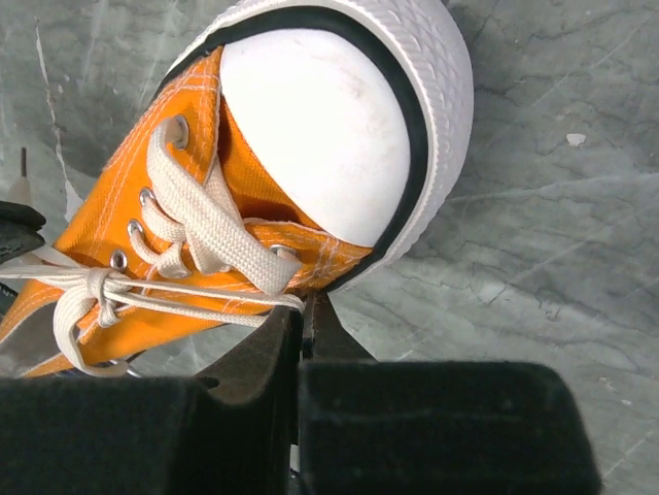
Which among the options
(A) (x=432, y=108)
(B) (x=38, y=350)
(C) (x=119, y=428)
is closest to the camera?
(C) (x=119, y=428)

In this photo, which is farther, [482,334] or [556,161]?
[482,334]

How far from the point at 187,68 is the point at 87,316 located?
103 mm

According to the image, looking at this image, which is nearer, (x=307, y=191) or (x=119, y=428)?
(x=119, y=428)

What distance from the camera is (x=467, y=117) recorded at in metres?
0.116

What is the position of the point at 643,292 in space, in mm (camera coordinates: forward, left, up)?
(132, -93, -13)

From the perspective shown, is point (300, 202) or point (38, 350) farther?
point (38, 350)

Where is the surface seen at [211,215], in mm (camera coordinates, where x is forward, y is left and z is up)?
(123, 33, 9)

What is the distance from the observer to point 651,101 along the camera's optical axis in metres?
0.108

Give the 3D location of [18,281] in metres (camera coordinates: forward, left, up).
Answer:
(0.331, 0.233, -0.025)

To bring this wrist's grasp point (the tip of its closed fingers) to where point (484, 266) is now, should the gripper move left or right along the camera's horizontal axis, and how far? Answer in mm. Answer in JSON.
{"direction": "right", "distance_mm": 59}

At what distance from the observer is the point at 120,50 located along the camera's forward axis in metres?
0.173

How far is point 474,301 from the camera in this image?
0.525 ft

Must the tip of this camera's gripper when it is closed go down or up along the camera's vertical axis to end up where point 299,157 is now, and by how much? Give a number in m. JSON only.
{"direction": "up", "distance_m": 0.042}

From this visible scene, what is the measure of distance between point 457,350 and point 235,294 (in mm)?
89

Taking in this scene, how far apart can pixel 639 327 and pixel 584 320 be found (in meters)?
0.015

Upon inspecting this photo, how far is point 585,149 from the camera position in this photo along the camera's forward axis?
0.119m

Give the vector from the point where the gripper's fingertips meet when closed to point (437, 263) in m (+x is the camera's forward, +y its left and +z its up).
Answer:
(0.009, -0.045, 0.012)

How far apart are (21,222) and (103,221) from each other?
0.147 feet

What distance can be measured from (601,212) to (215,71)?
11.3cm

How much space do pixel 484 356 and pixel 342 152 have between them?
4.06 inches

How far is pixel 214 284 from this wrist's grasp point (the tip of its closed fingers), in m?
0.033

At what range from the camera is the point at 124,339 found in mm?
178

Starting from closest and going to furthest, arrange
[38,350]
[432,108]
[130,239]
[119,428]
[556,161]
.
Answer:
[119,428]
[432,108]
[556,161]
[130,239]
[38,350]

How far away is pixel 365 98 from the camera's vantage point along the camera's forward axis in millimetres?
105

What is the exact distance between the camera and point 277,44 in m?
0.107

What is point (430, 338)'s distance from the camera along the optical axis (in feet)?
0.584
